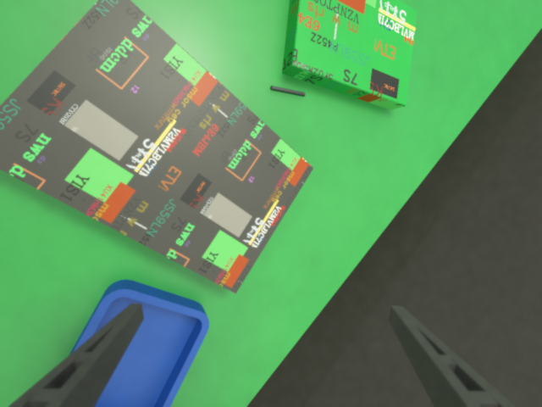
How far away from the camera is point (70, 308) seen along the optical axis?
190mm

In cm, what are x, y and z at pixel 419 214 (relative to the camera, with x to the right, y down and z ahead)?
(40.3, 2.9, 71.5)

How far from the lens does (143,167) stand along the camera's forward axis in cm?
17.9

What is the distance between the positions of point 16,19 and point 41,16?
1.4 cm

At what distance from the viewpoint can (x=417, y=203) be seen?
749 millimetres

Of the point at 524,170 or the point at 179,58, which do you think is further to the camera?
the point at 524,170

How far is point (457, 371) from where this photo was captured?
7.8cm

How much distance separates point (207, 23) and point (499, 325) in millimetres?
587

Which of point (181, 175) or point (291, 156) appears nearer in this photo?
point (181, 175)

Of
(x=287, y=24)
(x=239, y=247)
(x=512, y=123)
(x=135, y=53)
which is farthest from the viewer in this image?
(x=512, y=123)

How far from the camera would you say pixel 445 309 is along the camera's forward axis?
19.56 inches

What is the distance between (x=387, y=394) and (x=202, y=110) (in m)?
0.537

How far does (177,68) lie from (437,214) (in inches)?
27.89

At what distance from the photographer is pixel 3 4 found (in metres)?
0.162

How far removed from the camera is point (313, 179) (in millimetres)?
272

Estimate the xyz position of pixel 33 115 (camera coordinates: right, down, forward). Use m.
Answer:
(-0.137, -0.051, 0.152)

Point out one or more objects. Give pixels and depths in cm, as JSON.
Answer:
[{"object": "box", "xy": [352, 47], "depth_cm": 25.4}, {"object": "tray", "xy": [152, 345], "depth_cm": 21.4}, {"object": "book", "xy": [150, 145], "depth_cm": 18.0}]

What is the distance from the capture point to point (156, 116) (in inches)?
7.07
